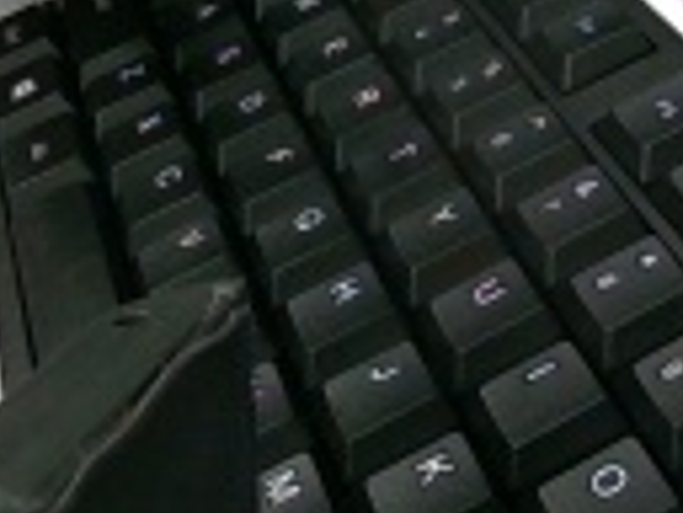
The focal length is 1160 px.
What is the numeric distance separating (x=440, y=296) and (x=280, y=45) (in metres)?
0.08

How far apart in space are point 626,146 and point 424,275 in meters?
0.04

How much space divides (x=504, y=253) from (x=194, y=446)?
100 millimetres

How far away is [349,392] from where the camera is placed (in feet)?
0.55

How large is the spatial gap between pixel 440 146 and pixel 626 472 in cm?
8.0

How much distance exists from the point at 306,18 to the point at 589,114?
0.230 feet

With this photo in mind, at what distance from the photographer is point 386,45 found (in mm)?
225

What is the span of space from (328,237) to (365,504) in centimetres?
5.1

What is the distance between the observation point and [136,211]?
21.5 centimetres

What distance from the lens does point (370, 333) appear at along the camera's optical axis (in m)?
0.17

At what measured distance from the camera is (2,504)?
66 mm

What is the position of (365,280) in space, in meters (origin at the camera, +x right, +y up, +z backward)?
(0.004, -0.004, -0.181)

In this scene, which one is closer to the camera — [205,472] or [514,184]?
[205,472]

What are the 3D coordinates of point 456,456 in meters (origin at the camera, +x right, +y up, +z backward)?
(0.015, -0.026, -0.152)

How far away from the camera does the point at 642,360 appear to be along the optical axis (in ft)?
0.49

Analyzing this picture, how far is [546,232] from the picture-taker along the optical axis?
6.80 inches

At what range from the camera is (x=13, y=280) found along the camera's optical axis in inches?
8.66

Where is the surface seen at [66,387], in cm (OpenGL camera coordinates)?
(-1.7, -0.8, -7.9)

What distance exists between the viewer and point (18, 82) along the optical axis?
25.9 cm
